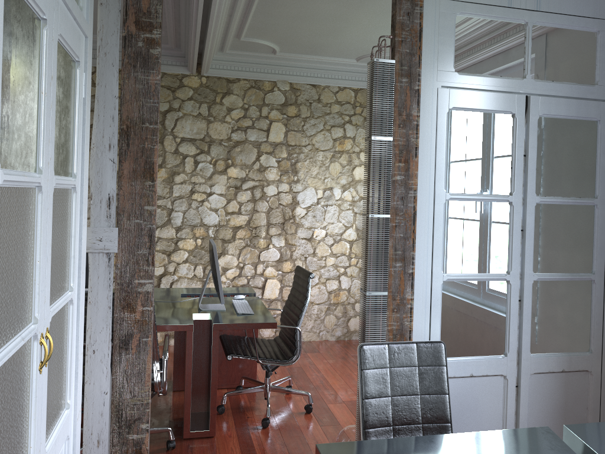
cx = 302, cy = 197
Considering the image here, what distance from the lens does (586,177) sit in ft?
9.80

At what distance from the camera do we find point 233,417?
3679 millimetres

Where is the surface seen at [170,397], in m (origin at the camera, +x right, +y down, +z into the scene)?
(-1.01, 1.53, 4.00)

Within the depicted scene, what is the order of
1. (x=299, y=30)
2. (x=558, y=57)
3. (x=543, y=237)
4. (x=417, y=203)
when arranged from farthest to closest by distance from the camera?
(x=299, y=30)
(x=558, y=57)
(x=543, y=237)
(x=417, y=203)

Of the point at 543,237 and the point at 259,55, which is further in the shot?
the point at 259,55

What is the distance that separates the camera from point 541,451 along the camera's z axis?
193 centimetres

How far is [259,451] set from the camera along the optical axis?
3209 millimetres

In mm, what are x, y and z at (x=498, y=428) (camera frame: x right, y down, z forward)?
(1082, 1269, 2882)

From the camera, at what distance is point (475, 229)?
283 cm

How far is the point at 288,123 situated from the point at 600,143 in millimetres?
3237

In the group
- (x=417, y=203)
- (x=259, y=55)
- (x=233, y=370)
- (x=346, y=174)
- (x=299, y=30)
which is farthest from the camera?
(x=346, y=174)

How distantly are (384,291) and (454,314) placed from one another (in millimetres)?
443

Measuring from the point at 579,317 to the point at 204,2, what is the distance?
10.8 ft

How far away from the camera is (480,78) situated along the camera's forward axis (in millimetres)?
2813

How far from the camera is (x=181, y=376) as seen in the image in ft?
13.6

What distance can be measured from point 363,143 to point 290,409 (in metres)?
3.00

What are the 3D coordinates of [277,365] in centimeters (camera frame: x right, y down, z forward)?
(-17, 115, 360)

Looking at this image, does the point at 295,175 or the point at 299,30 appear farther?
the point at 295,175

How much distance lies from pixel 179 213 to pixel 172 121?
94cm

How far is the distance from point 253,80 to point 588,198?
3537mm

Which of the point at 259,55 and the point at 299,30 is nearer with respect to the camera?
the point at 299,30

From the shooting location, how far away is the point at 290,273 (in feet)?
18.5

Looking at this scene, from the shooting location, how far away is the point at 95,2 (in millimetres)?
4005
